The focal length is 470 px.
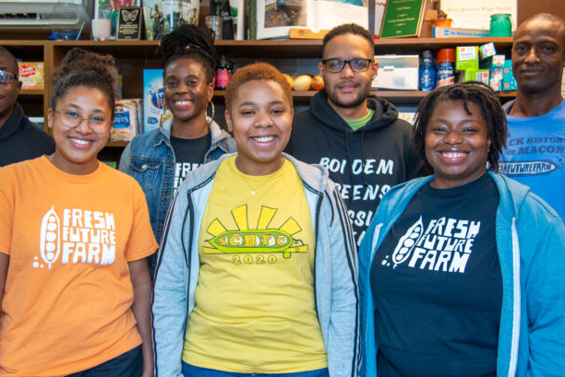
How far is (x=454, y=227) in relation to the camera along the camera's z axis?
1.24 metres

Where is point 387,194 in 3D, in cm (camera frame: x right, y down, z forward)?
(32, 2, 144)

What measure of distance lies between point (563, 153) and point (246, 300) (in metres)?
1.16

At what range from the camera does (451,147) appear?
129cm

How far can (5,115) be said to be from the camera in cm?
171

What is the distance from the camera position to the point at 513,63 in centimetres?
177

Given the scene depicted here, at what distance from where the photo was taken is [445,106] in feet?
4.40

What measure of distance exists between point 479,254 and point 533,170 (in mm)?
612

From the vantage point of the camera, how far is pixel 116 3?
2.88m

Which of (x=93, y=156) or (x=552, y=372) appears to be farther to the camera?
(x=93, y=156)

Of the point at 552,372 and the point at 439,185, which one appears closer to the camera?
the point at 552,372

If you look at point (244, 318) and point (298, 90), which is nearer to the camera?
point (244, 318)

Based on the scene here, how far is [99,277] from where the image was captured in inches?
50.7

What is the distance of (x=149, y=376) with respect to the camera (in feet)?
4.58

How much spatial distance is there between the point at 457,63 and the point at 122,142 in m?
1.95

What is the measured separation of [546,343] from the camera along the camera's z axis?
1.11 m

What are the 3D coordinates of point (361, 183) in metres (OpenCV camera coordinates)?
(0.29, -0.02, 1.78)

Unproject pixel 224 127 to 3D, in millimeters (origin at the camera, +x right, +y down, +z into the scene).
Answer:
(-391, -412, 3203)

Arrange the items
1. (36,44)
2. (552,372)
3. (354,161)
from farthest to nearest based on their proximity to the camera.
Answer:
(36,44), (354,161), (552,372)

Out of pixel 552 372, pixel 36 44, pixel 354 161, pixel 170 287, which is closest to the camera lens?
pixel 552 372

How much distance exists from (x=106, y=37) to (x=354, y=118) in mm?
1707

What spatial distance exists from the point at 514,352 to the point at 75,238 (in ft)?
3.71

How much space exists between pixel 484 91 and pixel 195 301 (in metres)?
1.00
